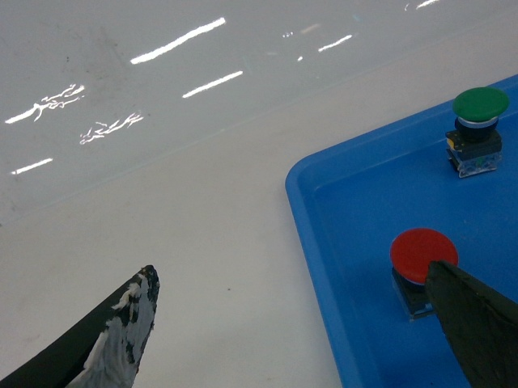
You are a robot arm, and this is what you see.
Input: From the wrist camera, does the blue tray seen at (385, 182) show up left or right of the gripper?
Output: right
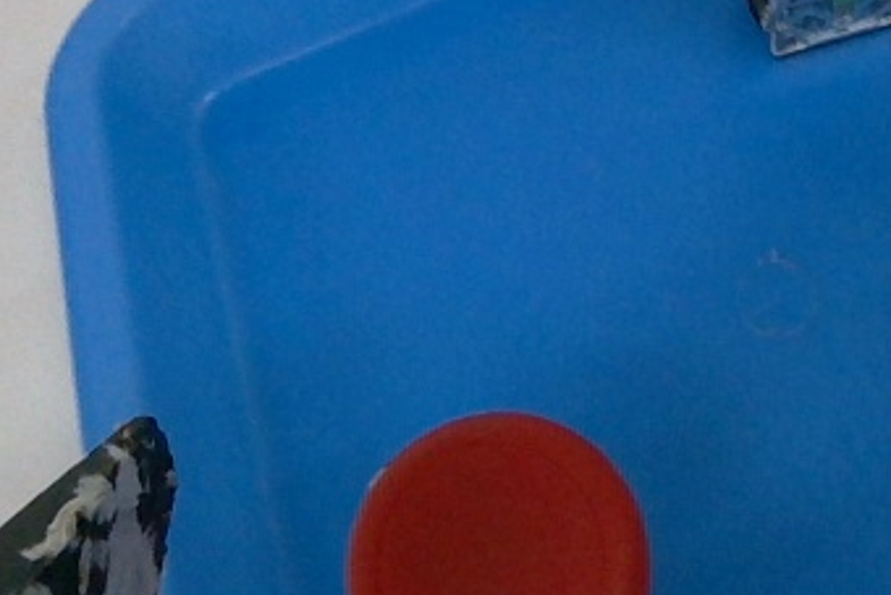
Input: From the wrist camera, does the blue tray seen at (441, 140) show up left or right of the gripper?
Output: left
